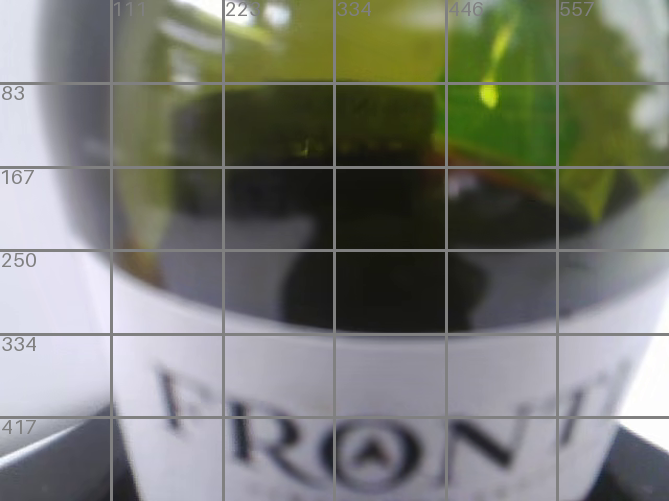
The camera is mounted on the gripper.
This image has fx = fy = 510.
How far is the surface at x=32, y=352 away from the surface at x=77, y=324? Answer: ~2.3 centimeters
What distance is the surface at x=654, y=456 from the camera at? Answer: ~7.1 centimeters
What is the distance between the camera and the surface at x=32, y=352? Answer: ~24.8 centimeters
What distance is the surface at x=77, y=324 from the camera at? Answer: ~25.7 centimeters
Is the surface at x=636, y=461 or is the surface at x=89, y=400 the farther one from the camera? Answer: The surface at x=89, y=400
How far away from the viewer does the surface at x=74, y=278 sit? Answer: ~24.8 centimeters
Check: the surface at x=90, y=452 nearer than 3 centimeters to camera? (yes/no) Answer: No
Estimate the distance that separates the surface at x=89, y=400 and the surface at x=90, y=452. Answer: ~23.0 centimeters
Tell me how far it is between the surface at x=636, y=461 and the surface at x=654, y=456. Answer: ~0.4 centimeters
